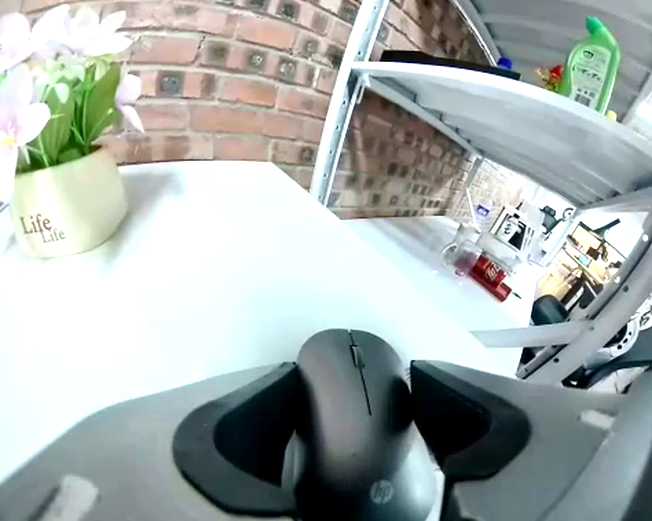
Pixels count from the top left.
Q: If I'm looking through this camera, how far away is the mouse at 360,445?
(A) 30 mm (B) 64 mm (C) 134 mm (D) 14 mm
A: B
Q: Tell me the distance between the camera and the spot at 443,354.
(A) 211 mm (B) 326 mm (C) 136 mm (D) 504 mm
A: C
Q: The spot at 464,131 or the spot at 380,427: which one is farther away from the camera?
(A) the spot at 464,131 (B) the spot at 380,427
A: A
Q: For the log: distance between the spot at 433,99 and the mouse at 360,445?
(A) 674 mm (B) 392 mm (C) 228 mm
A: A
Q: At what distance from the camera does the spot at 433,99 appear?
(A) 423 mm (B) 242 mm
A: A
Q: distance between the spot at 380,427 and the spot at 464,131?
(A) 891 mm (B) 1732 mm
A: A
